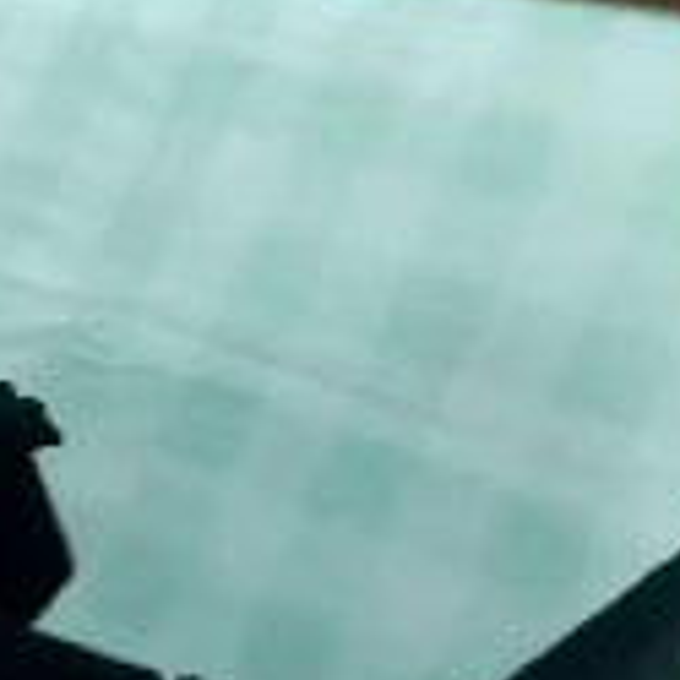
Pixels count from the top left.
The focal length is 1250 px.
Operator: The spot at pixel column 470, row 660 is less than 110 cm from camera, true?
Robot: yep
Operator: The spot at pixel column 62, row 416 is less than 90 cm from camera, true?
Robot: yep
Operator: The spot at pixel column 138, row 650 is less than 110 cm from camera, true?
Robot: yep
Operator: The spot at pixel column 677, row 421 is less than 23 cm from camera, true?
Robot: nope
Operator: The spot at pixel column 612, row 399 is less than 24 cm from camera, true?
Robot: nope
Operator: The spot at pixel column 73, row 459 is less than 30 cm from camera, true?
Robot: nope
